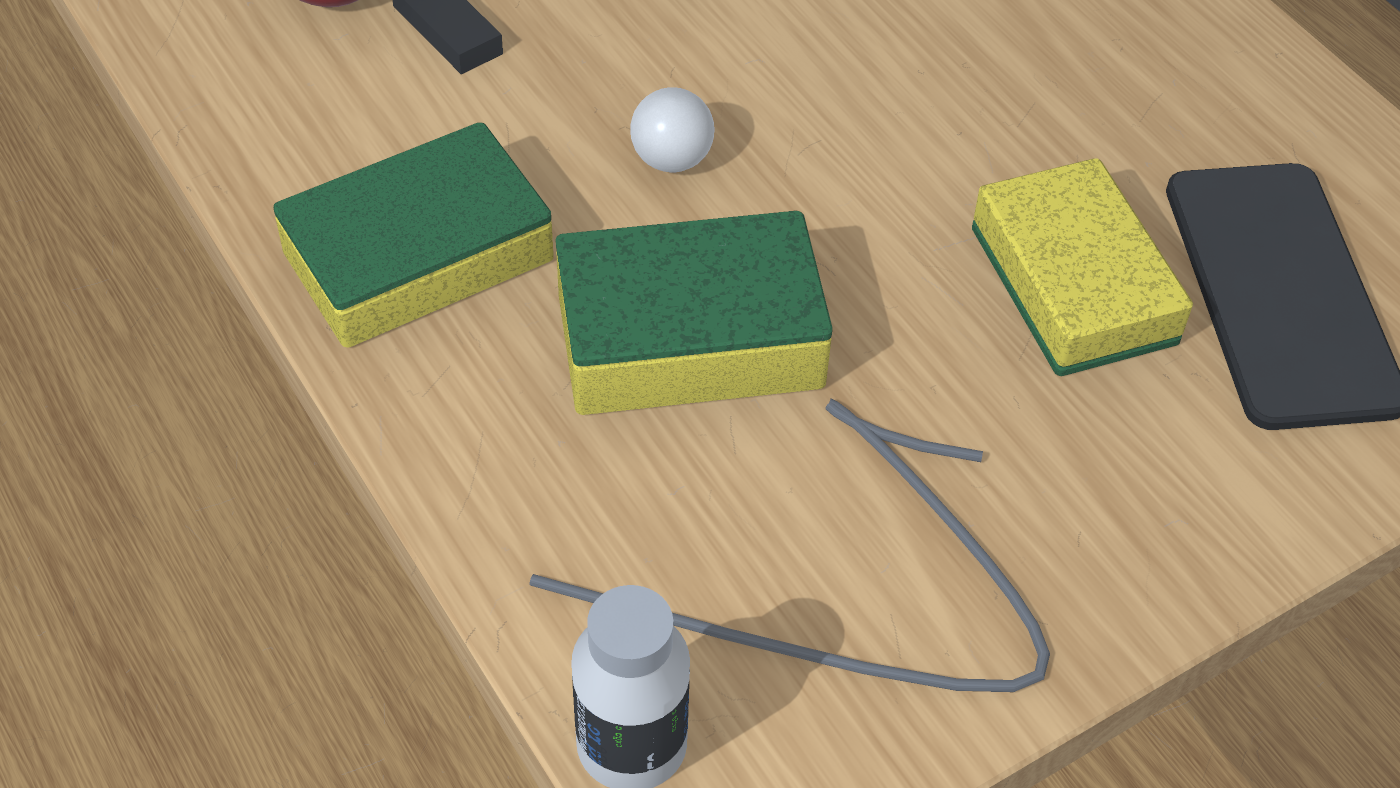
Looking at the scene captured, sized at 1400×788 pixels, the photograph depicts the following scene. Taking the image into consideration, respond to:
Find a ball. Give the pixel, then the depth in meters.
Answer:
(672, 129), 0.906 meters

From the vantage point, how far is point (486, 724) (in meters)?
1.660

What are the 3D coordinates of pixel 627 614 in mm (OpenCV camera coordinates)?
(-25, 77, 683)

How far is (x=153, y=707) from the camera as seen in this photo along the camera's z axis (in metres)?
1.663

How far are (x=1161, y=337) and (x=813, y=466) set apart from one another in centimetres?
16.9

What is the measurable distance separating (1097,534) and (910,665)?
104 mm

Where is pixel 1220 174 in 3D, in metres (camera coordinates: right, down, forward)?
(0.248, -0.105, 0.932)

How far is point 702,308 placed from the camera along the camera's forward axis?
83.2cm

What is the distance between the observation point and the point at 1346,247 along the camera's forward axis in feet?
2.972

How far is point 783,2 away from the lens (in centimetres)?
101.3

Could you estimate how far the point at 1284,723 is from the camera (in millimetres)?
1677

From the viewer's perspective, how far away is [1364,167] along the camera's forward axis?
0.949m

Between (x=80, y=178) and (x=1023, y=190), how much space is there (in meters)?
1.397

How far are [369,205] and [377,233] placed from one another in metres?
0.018

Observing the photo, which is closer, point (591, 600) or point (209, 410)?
point (591, 600)

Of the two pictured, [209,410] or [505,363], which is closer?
[505,363]

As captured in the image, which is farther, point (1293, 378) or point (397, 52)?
point (397, 52)

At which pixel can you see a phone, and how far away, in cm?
(1285, 297), 88.6 cm

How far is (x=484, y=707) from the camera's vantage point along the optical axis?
5.478 ft
